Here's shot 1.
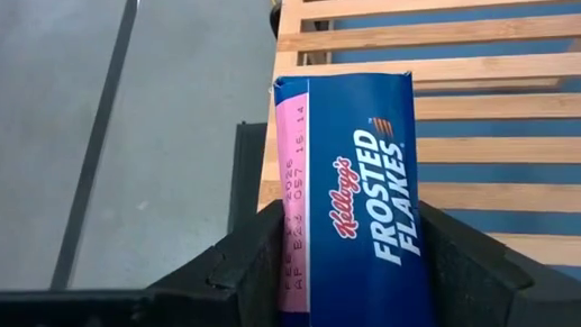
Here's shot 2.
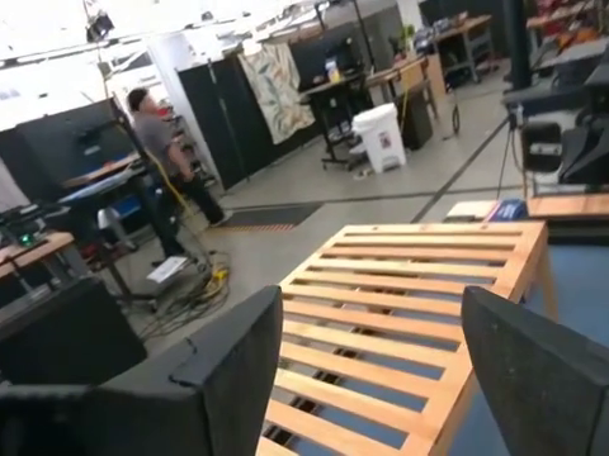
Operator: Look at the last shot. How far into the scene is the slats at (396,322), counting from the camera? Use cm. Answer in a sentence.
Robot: The slats at (396,322) sit about 32.7 cm away.
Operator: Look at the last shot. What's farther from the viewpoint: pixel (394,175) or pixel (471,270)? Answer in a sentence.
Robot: The farther one is pixel (394,175).
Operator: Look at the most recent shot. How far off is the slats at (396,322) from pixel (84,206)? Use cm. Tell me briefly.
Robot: About 314.5 cm, straight-line.
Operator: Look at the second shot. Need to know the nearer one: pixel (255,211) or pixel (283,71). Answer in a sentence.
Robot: The nearer one is pixel (255,211).
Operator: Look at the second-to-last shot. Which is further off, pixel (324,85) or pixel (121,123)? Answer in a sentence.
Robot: I'd go with pixel (121,123).
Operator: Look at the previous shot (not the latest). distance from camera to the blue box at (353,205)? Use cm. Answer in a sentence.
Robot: The camera is 8.5 cm from the blue box at (353,205).
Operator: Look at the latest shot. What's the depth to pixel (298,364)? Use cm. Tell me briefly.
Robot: Close to 33.6 cm.
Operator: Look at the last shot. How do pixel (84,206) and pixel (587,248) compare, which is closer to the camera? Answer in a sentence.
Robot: It's pixel (587,248).
